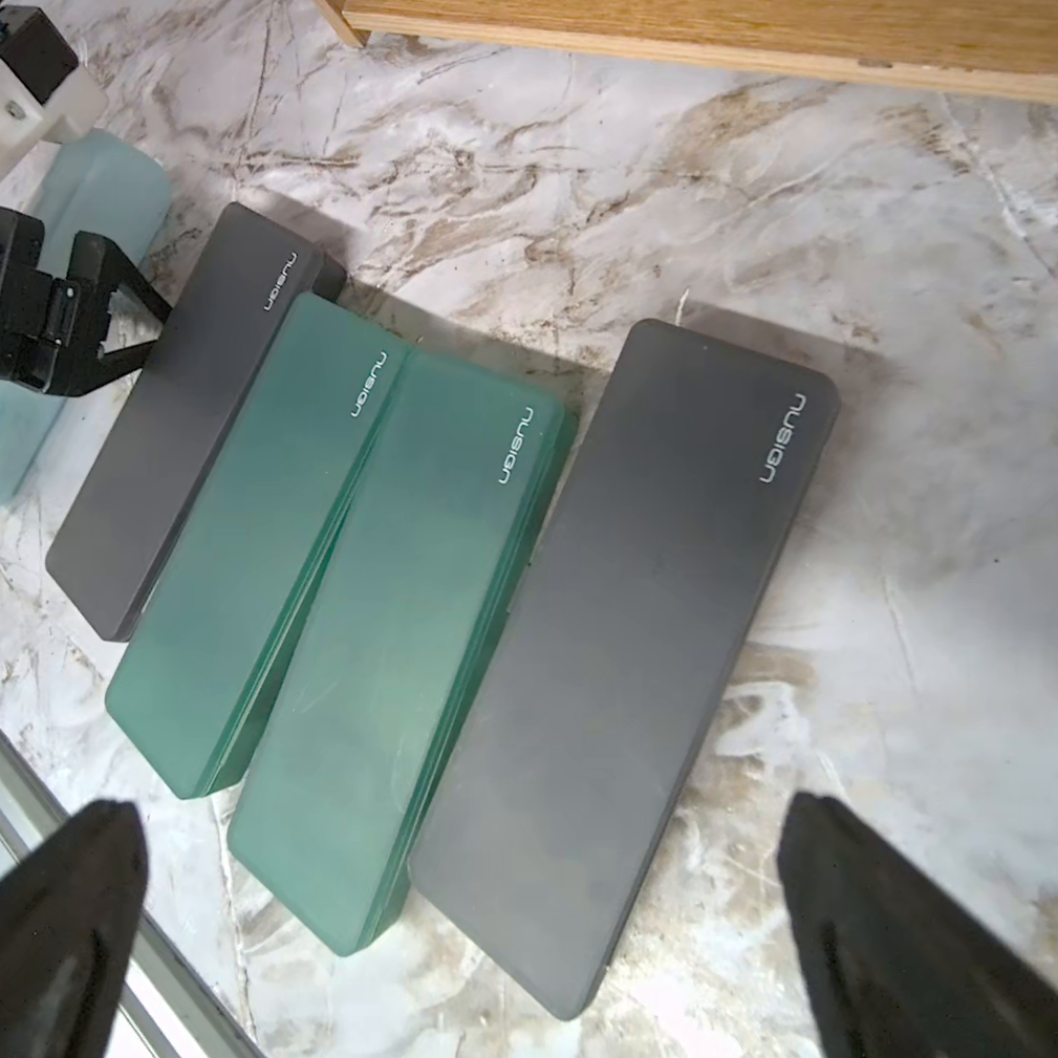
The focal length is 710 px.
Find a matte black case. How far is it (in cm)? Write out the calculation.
Location: (687, 477)
Opposite edges: (491, 955), (741, 349)
Apparent size = √((741 − 491)² + (955 − 349)²) = 656 px
Real size ≈ 19.3 cm
Distance from the camera = focal length × real size ÷ apparent size = 710 × 19.3 ÷ 656 = 20.9 cm
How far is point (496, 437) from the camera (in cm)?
25.5
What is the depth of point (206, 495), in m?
0.312
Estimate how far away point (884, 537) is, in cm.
21.9
